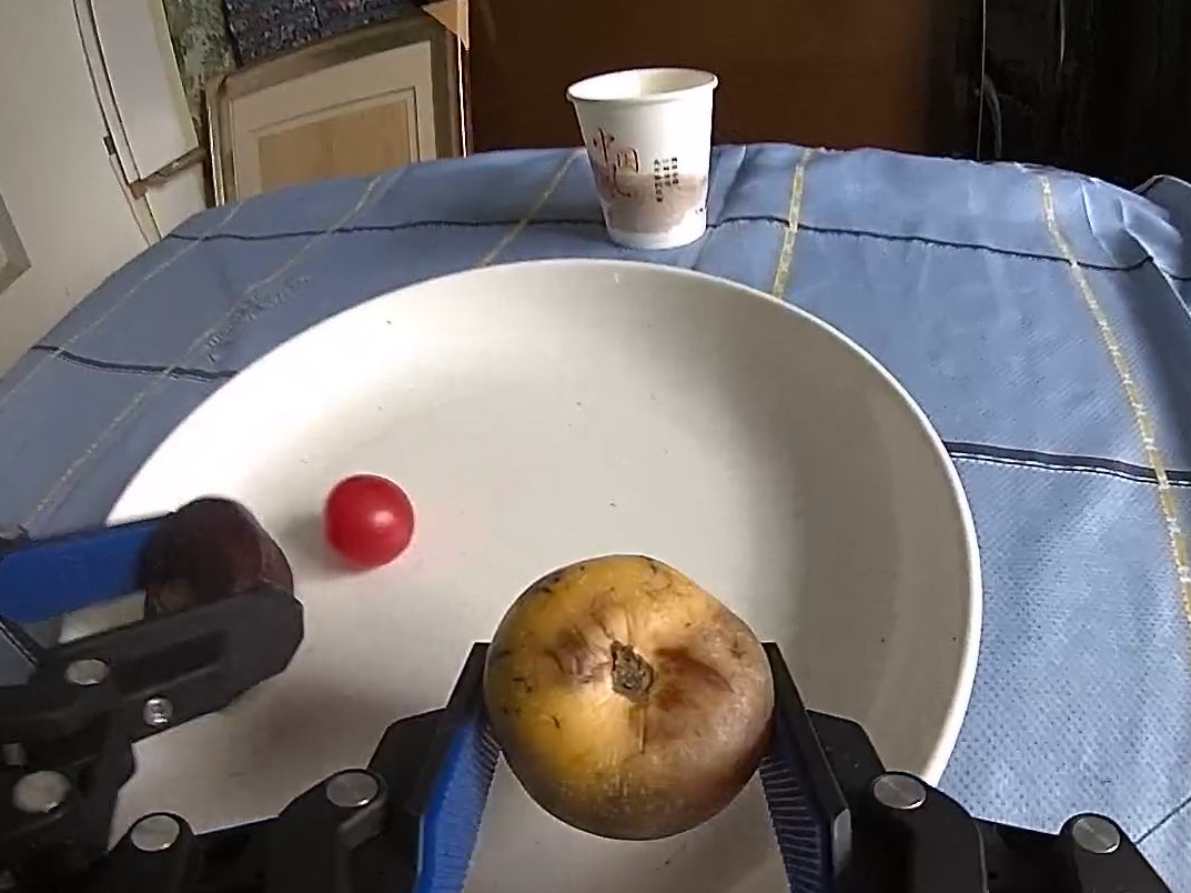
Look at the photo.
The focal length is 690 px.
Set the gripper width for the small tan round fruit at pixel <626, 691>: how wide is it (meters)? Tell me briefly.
I'd say 0.04 m.

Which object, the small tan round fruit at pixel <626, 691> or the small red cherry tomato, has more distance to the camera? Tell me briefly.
My answer is the small red cherry tomato.

